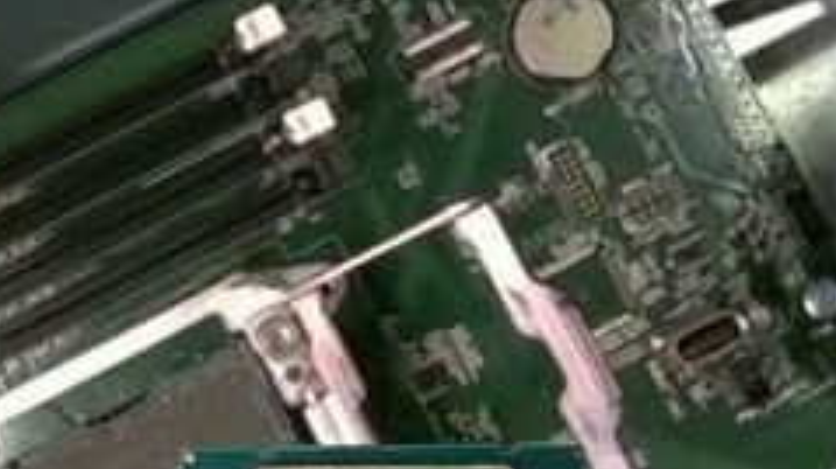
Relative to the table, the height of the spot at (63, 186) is 0.7 inches.
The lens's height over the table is 11.6 inches.
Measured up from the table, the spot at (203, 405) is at 0.7 inches.
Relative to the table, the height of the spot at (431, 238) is 0.6 inches.
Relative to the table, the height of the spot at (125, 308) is 0.6 inches.
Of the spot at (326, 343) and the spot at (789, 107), the spot at (326, 343) is higher.
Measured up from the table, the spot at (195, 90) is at 0.7 inches.
